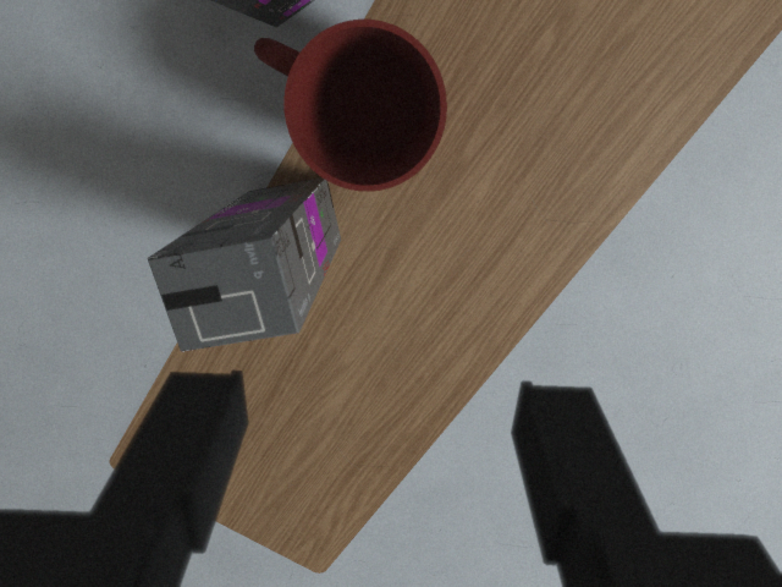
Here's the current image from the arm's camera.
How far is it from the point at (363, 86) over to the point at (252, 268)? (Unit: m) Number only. 0.162
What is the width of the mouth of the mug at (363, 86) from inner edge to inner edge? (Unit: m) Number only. 0.067
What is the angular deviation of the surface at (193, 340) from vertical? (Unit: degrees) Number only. 90
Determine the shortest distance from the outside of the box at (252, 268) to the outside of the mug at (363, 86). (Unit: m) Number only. 0.019
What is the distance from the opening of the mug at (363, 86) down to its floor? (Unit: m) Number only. 0.092
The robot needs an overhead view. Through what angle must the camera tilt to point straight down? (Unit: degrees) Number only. 21
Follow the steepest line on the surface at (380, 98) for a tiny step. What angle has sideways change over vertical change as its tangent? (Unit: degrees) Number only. 90
